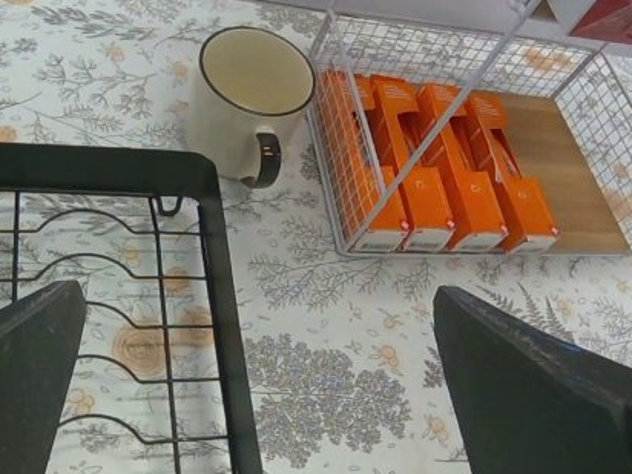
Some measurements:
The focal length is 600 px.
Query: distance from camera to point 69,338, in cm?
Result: 14 centimeters.
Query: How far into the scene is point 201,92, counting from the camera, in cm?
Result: 42 centimeters.
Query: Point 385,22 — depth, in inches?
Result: 26 inches.
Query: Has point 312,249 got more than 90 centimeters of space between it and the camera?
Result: No.
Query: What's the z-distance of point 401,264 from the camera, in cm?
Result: 50 centimeters.
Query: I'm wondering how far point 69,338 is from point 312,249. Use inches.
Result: 14 inches.
